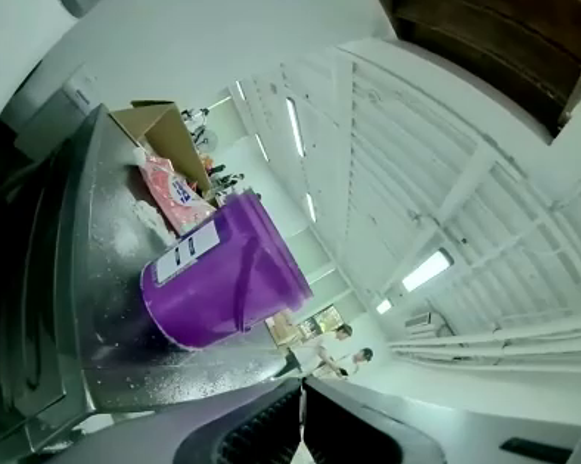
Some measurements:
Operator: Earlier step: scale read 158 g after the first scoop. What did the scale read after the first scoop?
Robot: The scale read 158 g after the first scoop.
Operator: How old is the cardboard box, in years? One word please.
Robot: Unknown
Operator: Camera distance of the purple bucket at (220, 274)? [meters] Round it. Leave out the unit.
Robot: 0.2
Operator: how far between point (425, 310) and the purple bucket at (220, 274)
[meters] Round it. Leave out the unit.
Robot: 3.8
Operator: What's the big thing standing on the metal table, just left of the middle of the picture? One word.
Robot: Bucket
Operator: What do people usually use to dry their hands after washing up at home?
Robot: A hand towel
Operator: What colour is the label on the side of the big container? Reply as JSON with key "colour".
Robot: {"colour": "white"}
